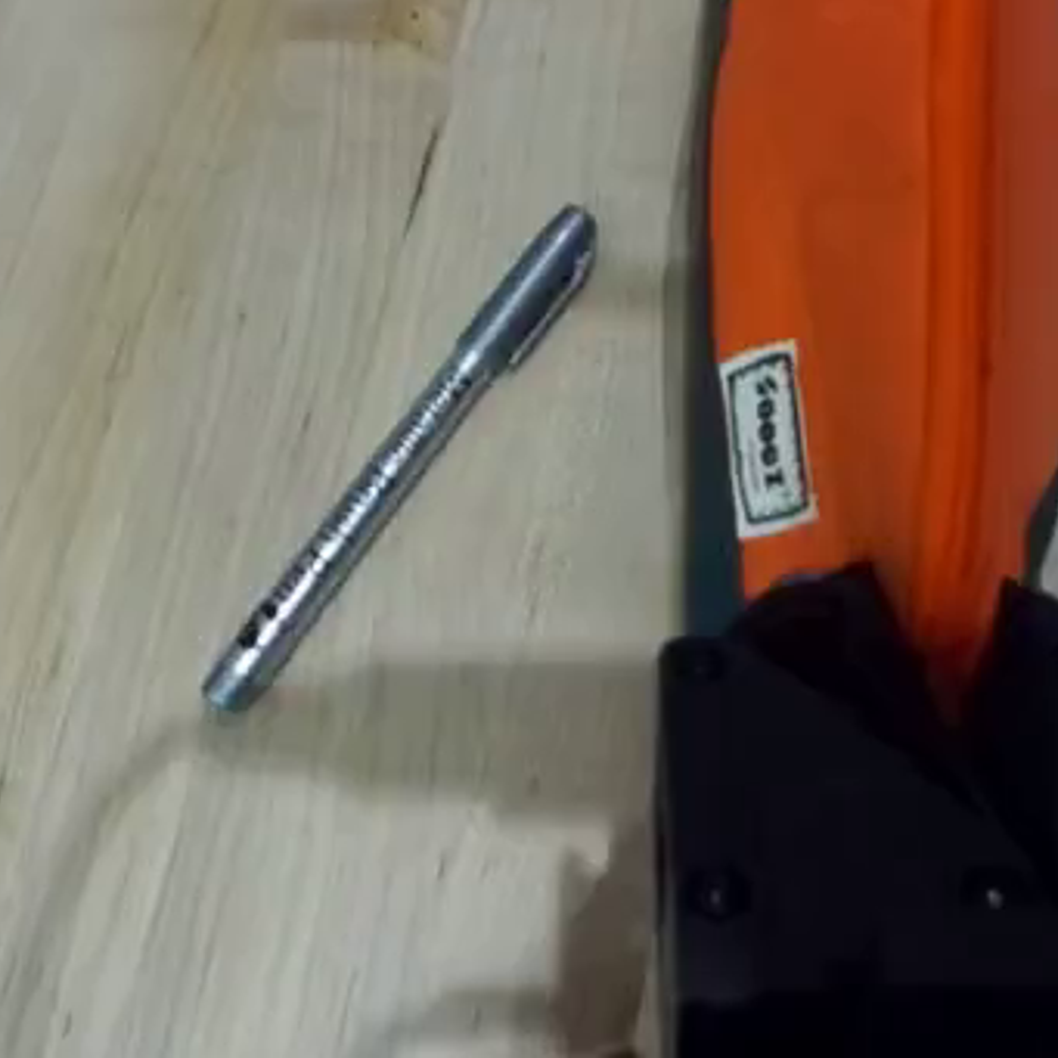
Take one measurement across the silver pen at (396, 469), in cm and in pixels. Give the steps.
Real size ≈ 14.2 cm
Edge pixels: (212, 706), (591, 219)
Size in pixels = √((591 - 212)² + (706 - 219)²) = 617 px
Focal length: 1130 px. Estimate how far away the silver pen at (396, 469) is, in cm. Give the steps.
Distance = focal length · real size / size in pixels = 1130 · 14.2 / 617 = 26.0 cm
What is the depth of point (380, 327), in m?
0.276
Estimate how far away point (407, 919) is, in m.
0.242
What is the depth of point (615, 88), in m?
0.294
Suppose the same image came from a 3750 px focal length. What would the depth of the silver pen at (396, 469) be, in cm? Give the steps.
Distance = focal length · real size / size in pixels = 3750 · 14.2 / 617 = 86.3 cm
